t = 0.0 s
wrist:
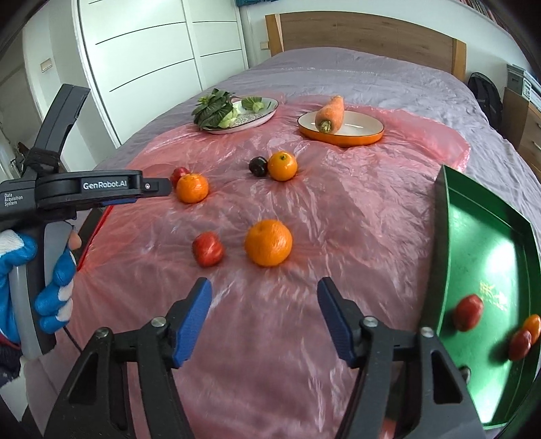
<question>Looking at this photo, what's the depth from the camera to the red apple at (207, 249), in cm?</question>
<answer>19.3</answer>
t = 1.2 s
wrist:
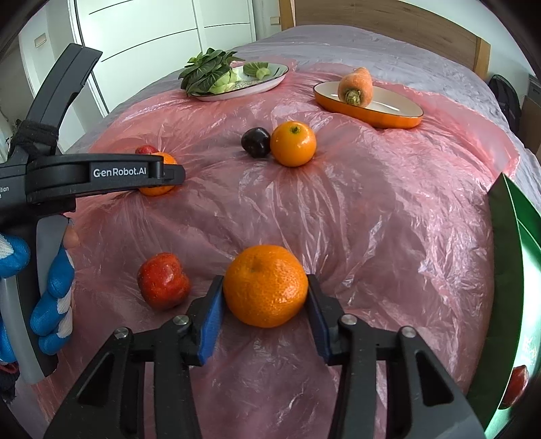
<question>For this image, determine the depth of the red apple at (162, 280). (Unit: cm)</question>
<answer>10.2</answer>
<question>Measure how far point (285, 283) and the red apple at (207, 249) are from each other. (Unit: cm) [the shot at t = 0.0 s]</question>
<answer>8.0</answer>
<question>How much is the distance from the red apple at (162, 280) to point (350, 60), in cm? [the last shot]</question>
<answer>67.6</answer>
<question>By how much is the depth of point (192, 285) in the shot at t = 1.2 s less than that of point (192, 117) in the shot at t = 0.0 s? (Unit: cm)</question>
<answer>38.9</answer>
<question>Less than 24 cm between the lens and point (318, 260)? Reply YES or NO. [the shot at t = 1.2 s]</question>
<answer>YES</answer>
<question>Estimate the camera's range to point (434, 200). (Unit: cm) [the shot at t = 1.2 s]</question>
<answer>11.5</answer>
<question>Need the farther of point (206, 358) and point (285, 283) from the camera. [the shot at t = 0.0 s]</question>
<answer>point (285, 283)</answer>
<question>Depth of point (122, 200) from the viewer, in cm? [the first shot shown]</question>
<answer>13.2</answer>
